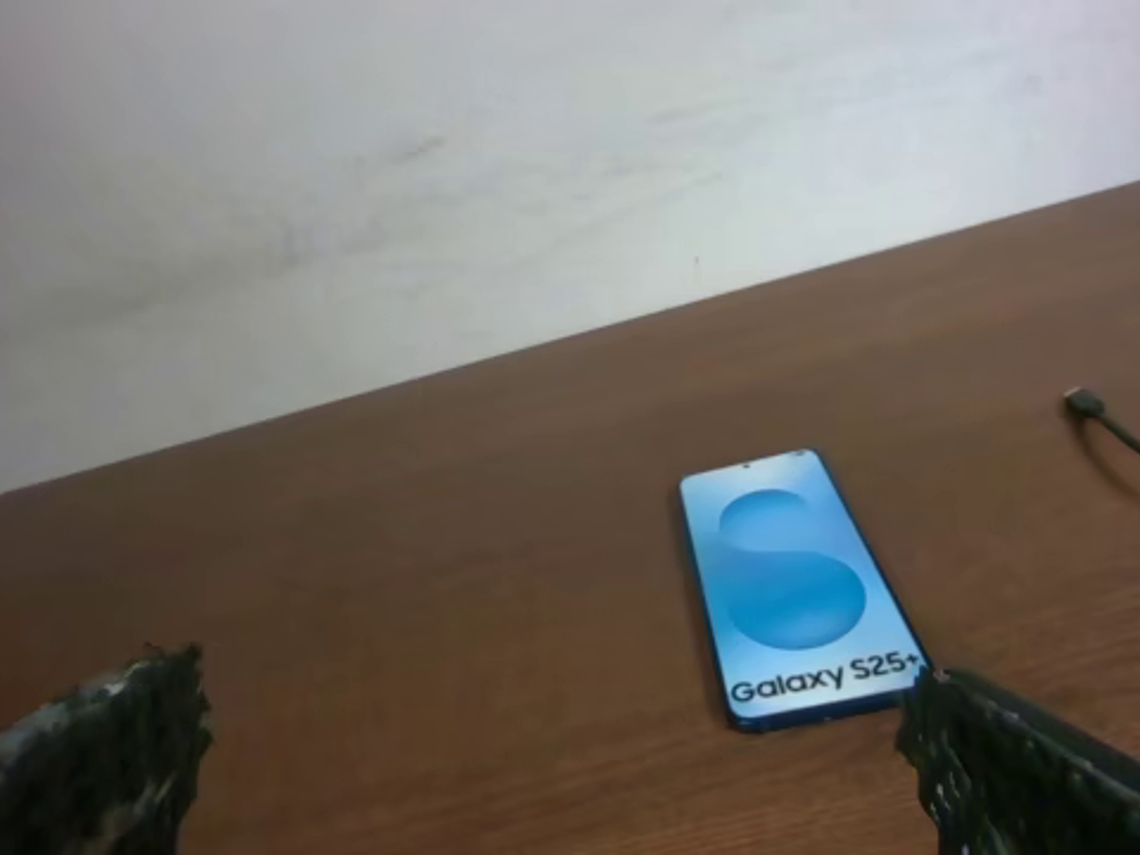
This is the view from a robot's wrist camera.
For the phone at <820, 656>, the width is 7.3 centimetres.
